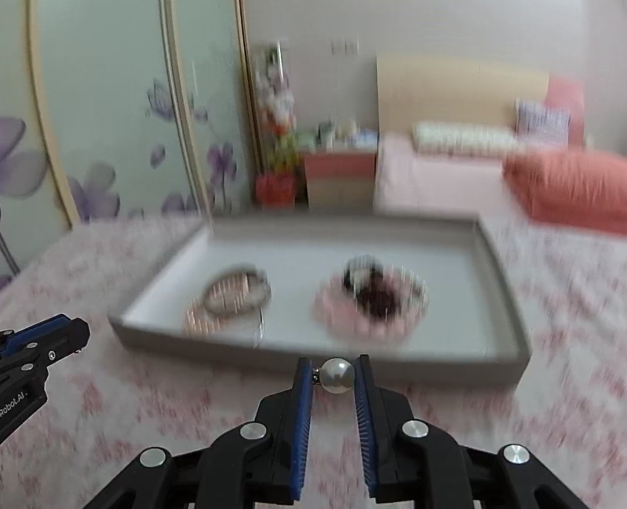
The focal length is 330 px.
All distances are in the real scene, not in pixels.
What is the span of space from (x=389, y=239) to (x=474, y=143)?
1597 mm

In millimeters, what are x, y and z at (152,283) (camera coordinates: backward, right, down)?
(-307, -163, 26)

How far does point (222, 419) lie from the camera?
0.196 m

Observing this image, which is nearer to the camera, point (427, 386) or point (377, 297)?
point (427, 386)

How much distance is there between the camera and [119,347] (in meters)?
0.265

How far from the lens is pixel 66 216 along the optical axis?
2.775ft

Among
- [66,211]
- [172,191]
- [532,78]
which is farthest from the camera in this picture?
[532,78]

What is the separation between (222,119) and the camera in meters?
1.867

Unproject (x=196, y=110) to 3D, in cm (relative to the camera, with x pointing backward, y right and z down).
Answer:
(-159.0, -63.2, -78.4)

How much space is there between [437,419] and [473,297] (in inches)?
5.21

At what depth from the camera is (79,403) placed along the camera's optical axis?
20.8 centimetres

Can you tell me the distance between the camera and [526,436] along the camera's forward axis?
15.3 cm

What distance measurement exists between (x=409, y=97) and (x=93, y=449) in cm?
225.0

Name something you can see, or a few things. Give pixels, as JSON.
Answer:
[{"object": "shallow grey tray", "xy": [313, 352]}, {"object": "pink pearl bracelet", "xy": [233, 295]}]

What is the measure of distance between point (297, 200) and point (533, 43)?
6.755 ft

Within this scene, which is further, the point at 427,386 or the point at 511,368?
the point at 427,386

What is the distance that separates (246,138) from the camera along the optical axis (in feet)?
7.247

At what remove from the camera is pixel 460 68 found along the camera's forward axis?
1756mm
